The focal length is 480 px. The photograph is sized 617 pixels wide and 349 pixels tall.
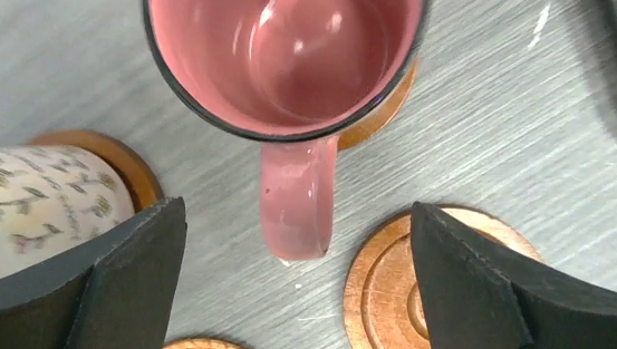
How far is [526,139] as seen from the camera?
0.254 metres

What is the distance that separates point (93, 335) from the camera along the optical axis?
0.087m

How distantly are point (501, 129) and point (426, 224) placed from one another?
0.147 metres

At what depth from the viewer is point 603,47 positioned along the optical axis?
24.5cm

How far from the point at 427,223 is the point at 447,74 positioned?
0.489ft

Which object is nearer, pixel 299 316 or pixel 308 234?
pixel 308 234

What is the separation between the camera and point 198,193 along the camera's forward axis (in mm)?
278

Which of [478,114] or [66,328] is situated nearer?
[66,328]

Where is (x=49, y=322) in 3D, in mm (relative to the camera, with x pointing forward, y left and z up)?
(72, 39, -22)

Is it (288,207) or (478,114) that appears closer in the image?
(288,207)

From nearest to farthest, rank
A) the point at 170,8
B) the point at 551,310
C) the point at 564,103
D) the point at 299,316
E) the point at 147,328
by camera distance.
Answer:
the point at 551,310 → the point at 147,328 → the point at 170,8 → the point at 564,103 → the point at 299,316

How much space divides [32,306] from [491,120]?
23.6 cm

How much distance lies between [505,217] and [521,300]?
0.197 metres

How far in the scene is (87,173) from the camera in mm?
240

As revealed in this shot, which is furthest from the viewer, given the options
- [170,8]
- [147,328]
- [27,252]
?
[27,252]

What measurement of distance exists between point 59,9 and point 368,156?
201 millimetres

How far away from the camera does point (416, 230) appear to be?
144mm

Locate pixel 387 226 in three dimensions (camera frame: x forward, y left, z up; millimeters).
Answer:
(257, -42, -27)

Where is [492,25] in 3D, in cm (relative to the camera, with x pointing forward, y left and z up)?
(25.1, -9.7, 7.9)

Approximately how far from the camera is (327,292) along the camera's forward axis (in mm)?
274

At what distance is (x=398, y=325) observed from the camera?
26.2cm

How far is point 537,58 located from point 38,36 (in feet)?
0.931

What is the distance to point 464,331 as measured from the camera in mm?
102
